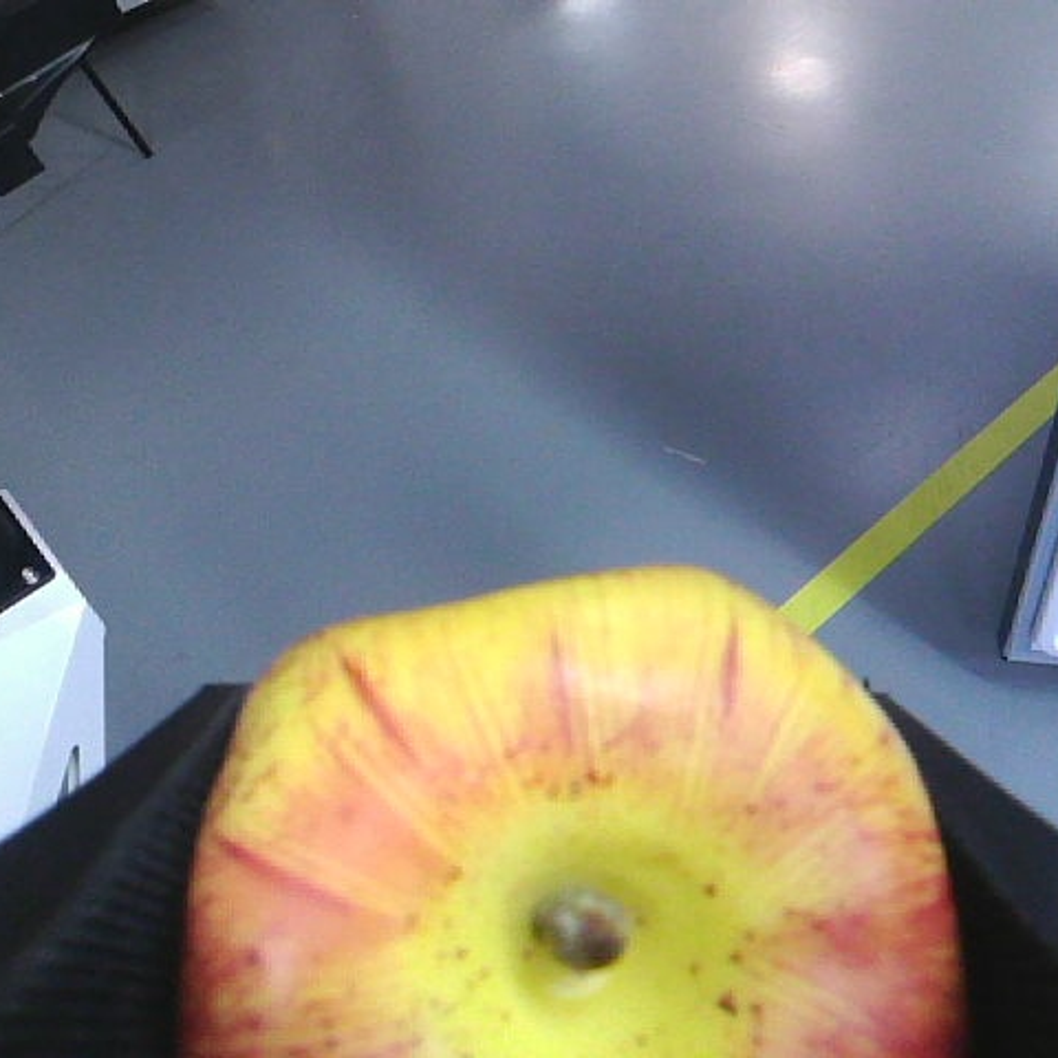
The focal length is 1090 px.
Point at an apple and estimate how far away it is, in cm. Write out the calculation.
Position in the image: (585, 816)
Edge pixels: (208, 813), (931, 813)
Span in the image = 931 - 208 = 723 px
Real span ≈ 5.9 cm
Depth = focal length × real span / span in the image = 1090 × 5.9 / 723 = 8.9 cm
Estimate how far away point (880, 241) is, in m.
1.892
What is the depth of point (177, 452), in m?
1.772
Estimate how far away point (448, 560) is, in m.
1.525
